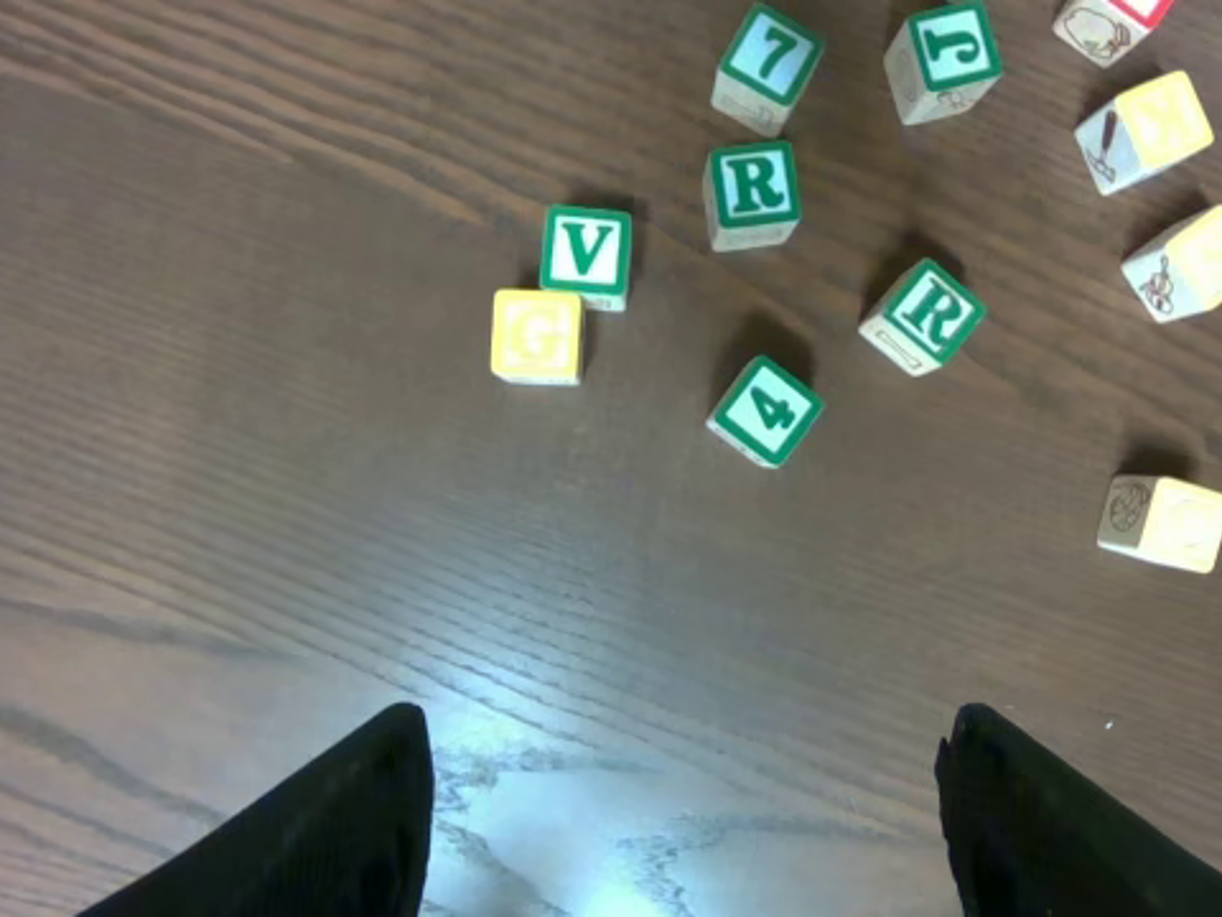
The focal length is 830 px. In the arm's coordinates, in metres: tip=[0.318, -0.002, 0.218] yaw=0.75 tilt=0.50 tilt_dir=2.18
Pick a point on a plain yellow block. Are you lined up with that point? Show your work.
Plain yellow block: pixel (535, 357)
Where the gripper would land: (633, 565)
Error right in the picture ≈ -0.036 m
Error up in the picture ≈ 0.076 m
Picture right, in the arm's axes = (cos(yaw), sin(yaw)) = (cos(0.75), sin(0.75)) = (0.732, 0.682)
Picture up, in the arm's axes = (-sin(yaw), cos(yaw)) = (-0.682, 0.732)
Move = error right * picture right + error up * picture up = -0.036 * (0.732, 0.682) + 0.076 * (-0.682, 0.732) = (-0.078, 0.031) m
Goal = tip + move = (0.318, -0.002) + (-0.078, 0.031) = (0.240, 0.029) m
Length of the move = sqrt((-0.078)^2 + 0.031^2) = 0.084 m
Lined up (within 0.02 m)? 0.084 >= 0.02, so no
